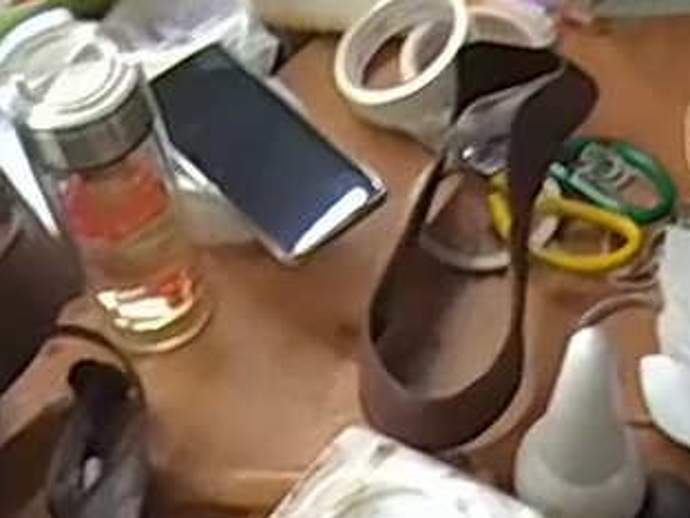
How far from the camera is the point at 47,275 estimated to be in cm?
69.6

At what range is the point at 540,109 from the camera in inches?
30.94

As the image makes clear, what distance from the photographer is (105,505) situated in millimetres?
688

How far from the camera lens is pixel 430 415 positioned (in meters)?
0.680

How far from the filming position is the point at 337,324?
773 mm

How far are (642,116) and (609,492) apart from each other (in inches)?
11.53

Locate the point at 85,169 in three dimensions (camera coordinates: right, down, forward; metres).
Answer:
(-0.126, -0.043, 0.659)

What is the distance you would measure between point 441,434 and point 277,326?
0.465ft

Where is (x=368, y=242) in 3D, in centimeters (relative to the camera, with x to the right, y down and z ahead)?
(1.5, -0.9, 79.6)

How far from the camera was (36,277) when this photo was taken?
26.97 inches

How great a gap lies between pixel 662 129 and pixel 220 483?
14.59 inches

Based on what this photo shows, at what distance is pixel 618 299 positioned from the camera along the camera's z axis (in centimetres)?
74.2

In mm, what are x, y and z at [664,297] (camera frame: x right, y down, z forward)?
(184, 22, 740)

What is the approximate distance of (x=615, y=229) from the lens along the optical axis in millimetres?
772

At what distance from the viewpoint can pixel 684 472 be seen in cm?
67.8
